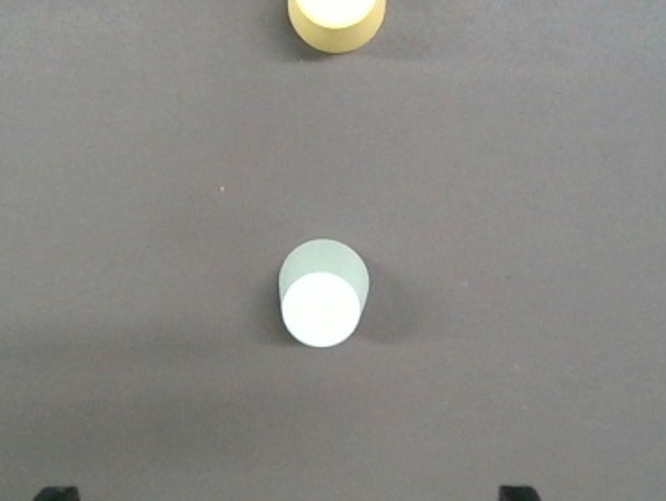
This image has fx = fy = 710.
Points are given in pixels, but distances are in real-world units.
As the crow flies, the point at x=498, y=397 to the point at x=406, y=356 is 9 centimetres.
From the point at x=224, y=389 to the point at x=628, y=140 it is 39 centimetres.
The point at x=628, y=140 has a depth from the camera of 57 centimetres.
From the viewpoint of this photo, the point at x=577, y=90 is 57 centimetres away.
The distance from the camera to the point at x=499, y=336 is 60 centimetres.
